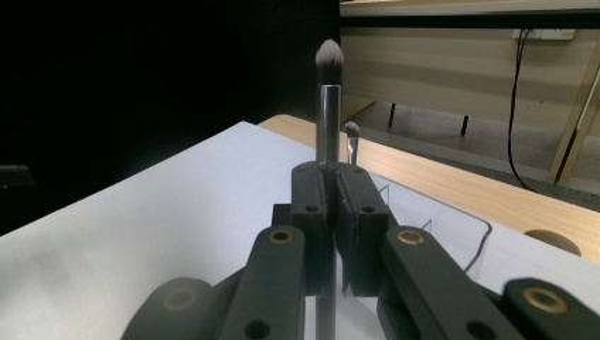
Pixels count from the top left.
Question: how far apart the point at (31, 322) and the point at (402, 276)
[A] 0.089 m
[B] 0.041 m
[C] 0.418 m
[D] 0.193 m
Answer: [C] 0.418 m

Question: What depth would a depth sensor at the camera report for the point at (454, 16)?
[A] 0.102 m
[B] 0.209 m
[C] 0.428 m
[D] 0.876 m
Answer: [D] 0.876 m

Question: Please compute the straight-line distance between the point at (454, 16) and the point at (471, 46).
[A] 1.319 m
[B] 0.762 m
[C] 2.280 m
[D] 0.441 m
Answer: [D] 0.441 m

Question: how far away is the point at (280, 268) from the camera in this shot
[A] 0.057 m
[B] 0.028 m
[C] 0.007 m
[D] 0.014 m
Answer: [A] 0.057 m

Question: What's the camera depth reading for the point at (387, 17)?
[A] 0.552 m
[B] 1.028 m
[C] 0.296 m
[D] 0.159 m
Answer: [B] 1.028 m

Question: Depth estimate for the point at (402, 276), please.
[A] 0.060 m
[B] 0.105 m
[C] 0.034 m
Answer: [A] 0.060 m

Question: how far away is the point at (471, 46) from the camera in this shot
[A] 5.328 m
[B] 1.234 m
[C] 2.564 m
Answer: [B] 1.234 m

